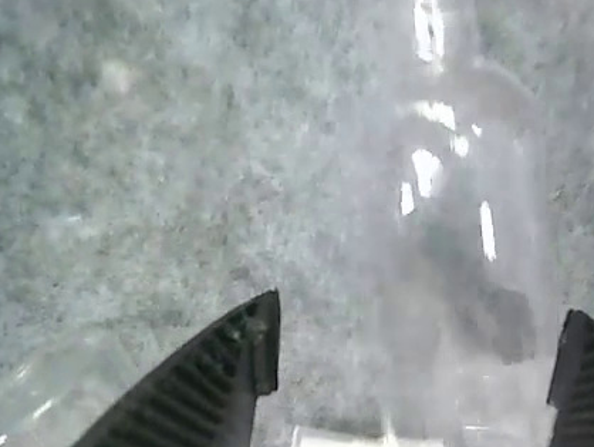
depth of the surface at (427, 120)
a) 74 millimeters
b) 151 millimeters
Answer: b
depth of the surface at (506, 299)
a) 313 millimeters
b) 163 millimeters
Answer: b
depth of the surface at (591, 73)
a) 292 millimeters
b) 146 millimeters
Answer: b
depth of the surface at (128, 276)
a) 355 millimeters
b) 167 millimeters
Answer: b
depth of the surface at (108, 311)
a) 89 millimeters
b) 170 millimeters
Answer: b
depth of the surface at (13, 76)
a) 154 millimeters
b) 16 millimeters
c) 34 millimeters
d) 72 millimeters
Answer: a
